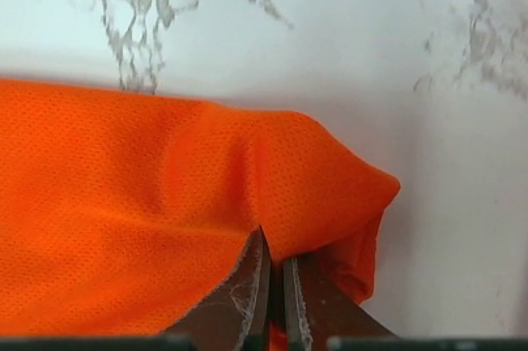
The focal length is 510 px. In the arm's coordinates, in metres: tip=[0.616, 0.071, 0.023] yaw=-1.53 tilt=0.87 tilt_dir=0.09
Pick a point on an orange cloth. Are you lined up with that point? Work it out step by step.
Orange cloth: pixel (39, 209)
Going straight down, the gripper lands at: (279, 242)
Offset right in the picture ≈ -0.073 m
Offset up in the picture ≈ 0.011 m
Picture right, in the arm's axes = (cos(yaw), sin(yaw)) = (cos(-1.53), sin(-1.53)) = (0.041, -0.999)
Picture up, in the arm's axes = (-sin(yaw), cos(yaw)) = (0.999, 0.041)
Move = offset right × picture right + offset up × picture up = -0.073 × (0.041, -0.999) + 0.011 × (0.999, 0.041) = (0.008, 0.073) m
New position = tip + move = (0.616, 0.071) + (0.008, 0.073) = (0.624, 0.144) m
Distance to move = √(0.008² + 0.073²) = 0.073 m
Lined up (within 0.02 m)? 0.073 ≥ 0.02, so no
